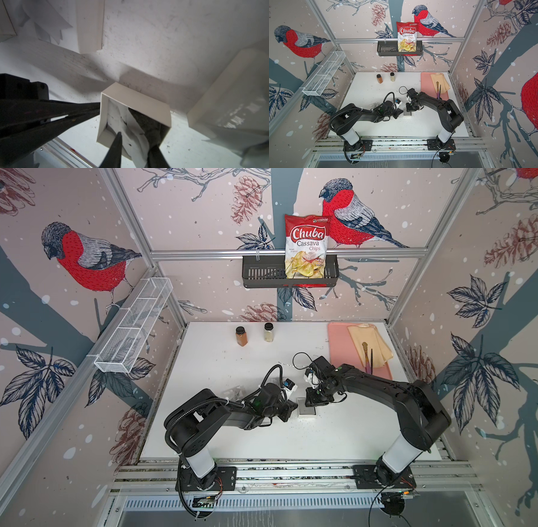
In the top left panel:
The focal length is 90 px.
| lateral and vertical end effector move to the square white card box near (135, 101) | 0.00 metres right, 0.03 metres up |
